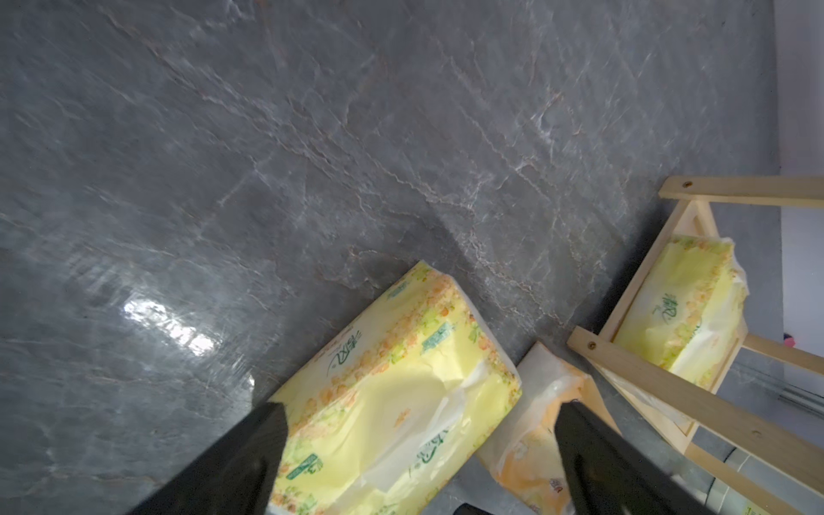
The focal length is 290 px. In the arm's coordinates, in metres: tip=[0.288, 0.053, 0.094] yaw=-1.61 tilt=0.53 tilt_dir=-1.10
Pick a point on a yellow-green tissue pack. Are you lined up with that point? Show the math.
Yellow-green tissue pack: pixel (399, 399)
Where the gripper would land: (369, 346)
Error right in the picture ≈ 0.011 m
Error up in the picture ≈ -0.025 m
Picture right, in the arm's axes = (cos(yaw), sin(yaw)) = (cos(-1.61), sin(-1.61)) = (-0.039, -0.999)
Picture up, in the arm's axes = (-sin(yaw), cos(yaw)) = (0.999, -0.039)
Move = error right * picture right + error up * picture up = 0.011 * (-0.039, -0.999) + (-0.025) * (0.999, -0.039) = (-0.025, -0.010) m
New position = tip + move = (0.288, 0.053) + (-0.025, -0.010) = (0.263, 0.043) m
Length of the move = sqrt((-0.025)^2 + (-0.010)^2) = 0.027 m
Lined up (within 0.02 m)? 0.027 >= 0.02, so no
